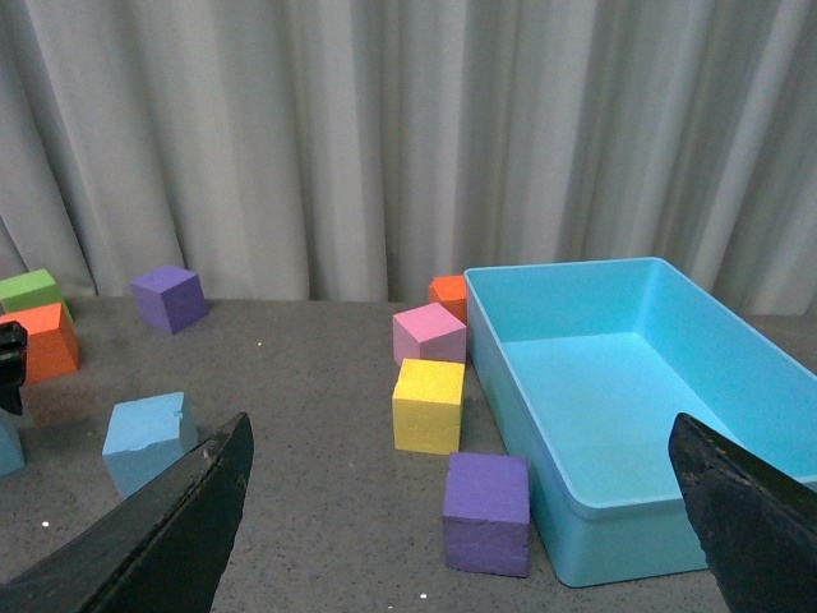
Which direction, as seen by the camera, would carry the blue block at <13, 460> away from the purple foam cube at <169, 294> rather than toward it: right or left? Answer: left
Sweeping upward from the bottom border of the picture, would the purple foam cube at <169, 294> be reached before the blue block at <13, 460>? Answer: no
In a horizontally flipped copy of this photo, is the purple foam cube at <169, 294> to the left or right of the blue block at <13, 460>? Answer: left
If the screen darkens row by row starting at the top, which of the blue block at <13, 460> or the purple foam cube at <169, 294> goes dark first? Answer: the purple foam cube
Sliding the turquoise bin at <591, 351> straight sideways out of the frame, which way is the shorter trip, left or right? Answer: right
